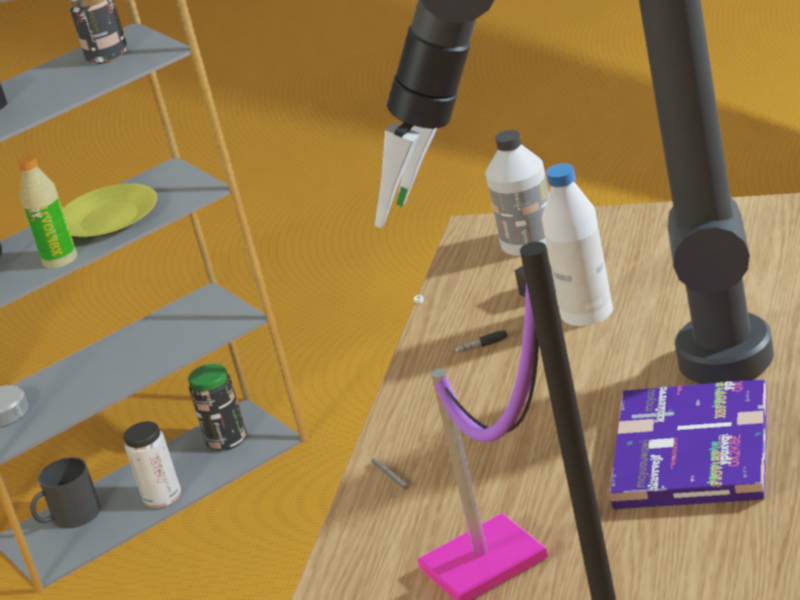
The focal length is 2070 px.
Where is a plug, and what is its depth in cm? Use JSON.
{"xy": [485, 340], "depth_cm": 233.7}
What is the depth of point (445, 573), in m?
1.98
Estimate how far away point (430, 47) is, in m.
2.01
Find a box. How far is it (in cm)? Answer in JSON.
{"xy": [690, 445], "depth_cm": 206.6}
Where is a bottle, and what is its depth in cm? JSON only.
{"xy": [575, 251], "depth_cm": 228.9}
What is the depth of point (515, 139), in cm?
244.7
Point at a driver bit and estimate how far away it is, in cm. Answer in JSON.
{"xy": [389, 473], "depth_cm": 215.9}
